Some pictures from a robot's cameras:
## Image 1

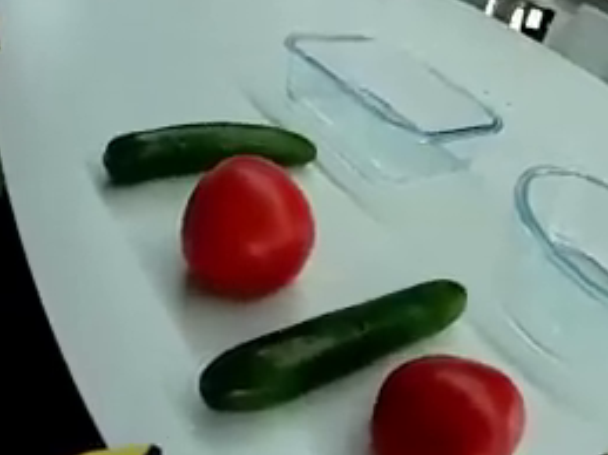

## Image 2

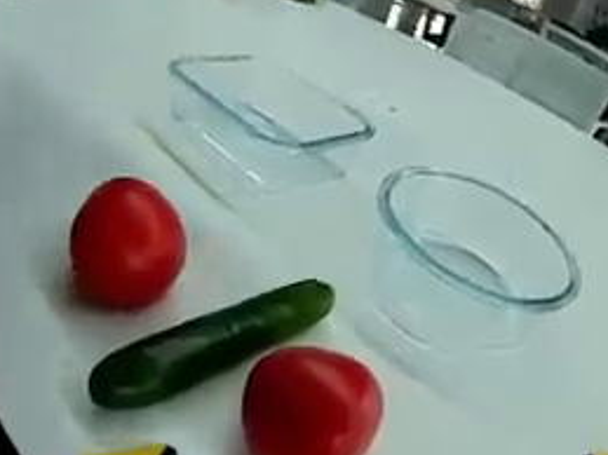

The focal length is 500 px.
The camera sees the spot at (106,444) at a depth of 0.21 m.
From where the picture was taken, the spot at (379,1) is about 3.13 m away.
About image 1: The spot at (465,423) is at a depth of 0.18 m.
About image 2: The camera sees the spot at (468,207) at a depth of 0.42 m.
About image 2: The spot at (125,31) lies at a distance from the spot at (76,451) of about 0.64 m.
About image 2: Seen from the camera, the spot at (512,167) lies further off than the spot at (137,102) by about 0.16 m.
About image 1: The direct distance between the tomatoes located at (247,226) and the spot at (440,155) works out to 0.22 m.
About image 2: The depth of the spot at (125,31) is 0.68 m.
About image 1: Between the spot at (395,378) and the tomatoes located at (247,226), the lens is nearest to the spot at (395,378).
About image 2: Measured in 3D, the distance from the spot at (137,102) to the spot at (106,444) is 0.38 m.
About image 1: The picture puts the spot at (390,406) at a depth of 0.20 m.
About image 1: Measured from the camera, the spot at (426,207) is 0.38 m away.
